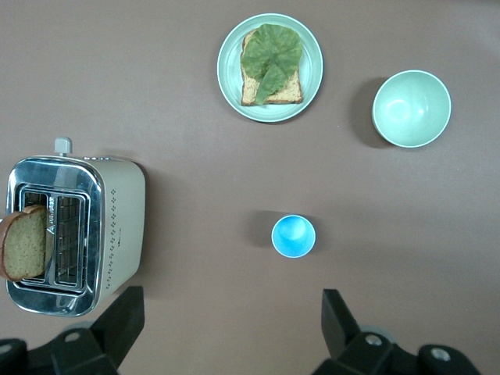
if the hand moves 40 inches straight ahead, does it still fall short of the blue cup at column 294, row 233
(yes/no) no
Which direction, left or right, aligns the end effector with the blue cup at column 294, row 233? right
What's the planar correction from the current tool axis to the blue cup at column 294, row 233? right by 3.6 inches, down by 2.4 inches
